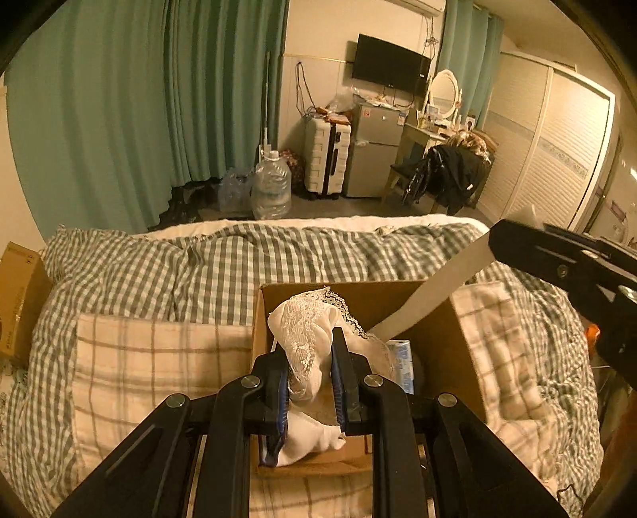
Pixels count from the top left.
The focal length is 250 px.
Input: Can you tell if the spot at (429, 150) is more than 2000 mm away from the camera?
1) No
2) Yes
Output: 1
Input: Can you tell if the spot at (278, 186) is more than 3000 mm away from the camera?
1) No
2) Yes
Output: 1
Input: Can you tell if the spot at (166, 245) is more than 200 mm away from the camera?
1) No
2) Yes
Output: 2
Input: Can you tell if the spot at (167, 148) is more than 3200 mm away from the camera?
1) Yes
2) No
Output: 2
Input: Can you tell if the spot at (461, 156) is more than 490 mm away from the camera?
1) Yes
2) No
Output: 1
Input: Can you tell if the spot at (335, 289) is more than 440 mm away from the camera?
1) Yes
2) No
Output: 2
